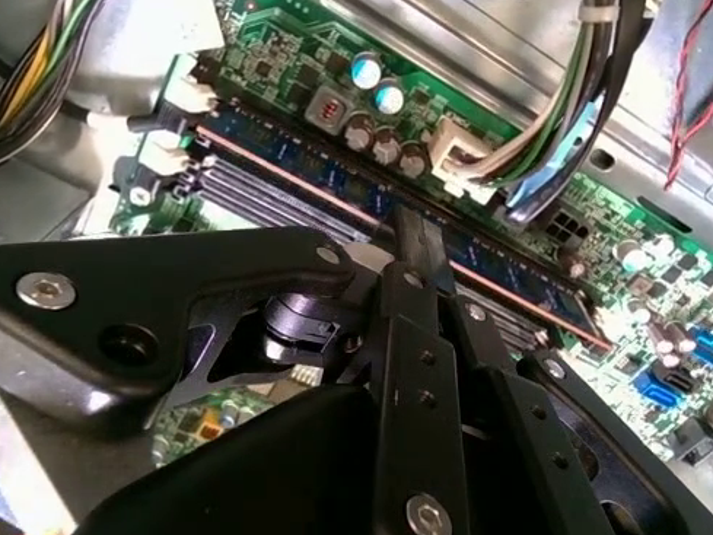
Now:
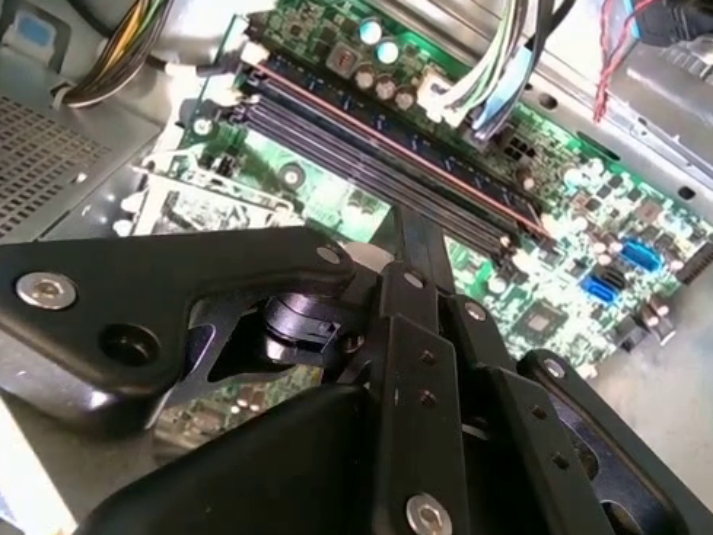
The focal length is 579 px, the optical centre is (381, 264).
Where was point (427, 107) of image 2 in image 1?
[446, 178]
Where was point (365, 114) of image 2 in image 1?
[358, 187]
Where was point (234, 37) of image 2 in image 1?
[177, 79]
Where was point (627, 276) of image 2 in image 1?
[694, 373]
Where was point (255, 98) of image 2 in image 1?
[210, 160]
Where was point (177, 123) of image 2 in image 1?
[111, 186]
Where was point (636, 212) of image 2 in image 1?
[712, 299]
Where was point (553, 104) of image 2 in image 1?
[607, 162]
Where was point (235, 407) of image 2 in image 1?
hidden
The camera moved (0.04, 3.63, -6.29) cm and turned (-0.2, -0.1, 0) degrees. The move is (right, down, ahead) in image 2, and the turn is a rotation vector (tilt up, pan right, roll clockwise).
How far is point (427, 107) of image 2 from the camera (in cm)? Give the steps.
In image 1: (446, 178)
Lens distortion: small
Without the rotation = (446, 178) rotated by (0.2, 0.1, 0) degrees = (447, 176)
Parallax in y = 176 − 107 = 69 px
Pixels from centre = 176 − 264 = -88 px
Depth = (focal length × move down − pixels from centre × move ahead) / parallax = (579 × 3.63 − (-88) × (-6.29)) / 69 = (2101.77 − 553.52) / 69 = 1548.25 / 69 = 22.4 cm
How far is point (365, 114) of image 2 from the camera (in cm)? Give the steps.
In image 1: (358, 187)
Lens distortion: small
Without the rotation = (358, 187) rotated by (0.2, 0.1, 0) degrees = (359, 185)
Parallax in y = 185 − 114 = 71 px
Pixels from centre = 185 − 264 = -79 px
Depth = (focal length × move down − pixels from centre × move ahead) / parallax = (579 × 3.63 − (-79) × (-6.29)) / 71 = (2101.77 − 496.91) / 71 = 1604.86 / 71 = 22.6 cm
